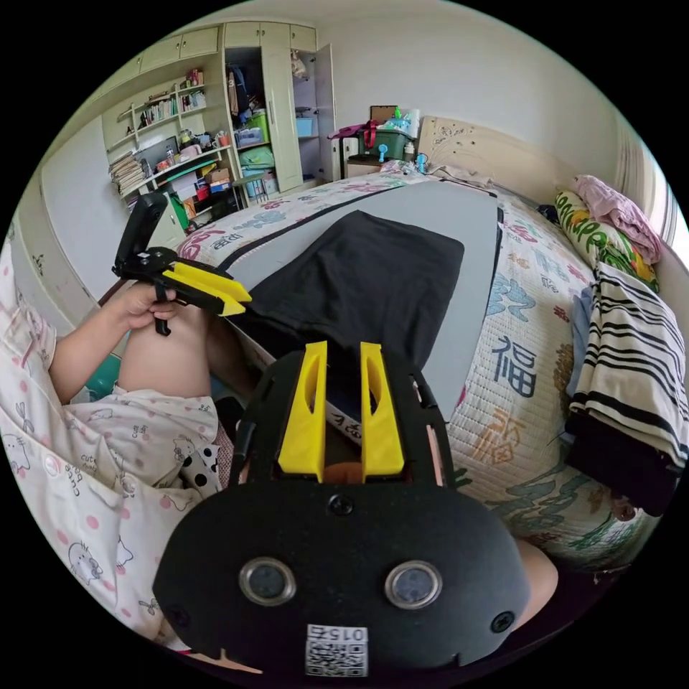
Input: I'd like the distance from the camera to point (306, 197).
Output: Maybe 1.142 metres.
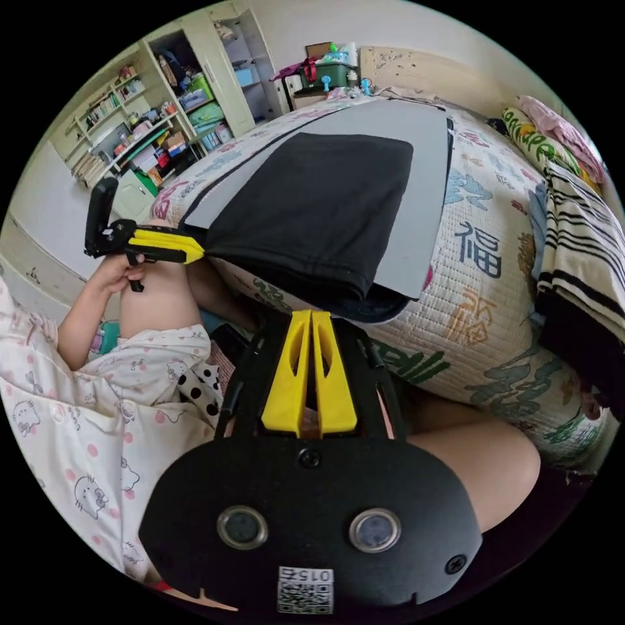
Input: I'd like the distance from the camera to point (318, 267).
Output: Maybe 0.305 metres.
